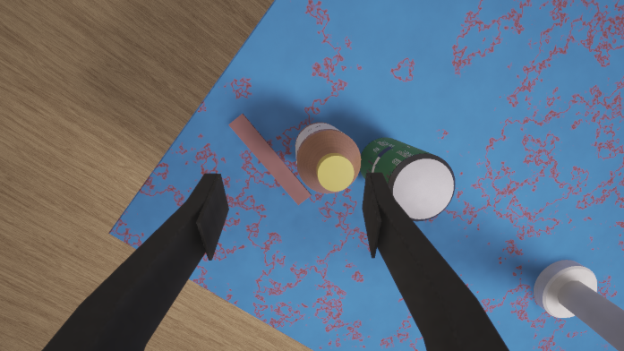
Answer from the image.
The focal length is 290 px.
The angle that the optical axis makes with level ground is 75 deg.
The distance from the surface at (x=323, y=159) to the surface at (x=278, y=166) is 0.142 metres.
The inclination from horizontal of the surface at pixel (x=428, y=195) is 0 deg.
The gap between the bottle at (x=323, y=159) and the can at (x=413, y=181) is 0.023 metres.
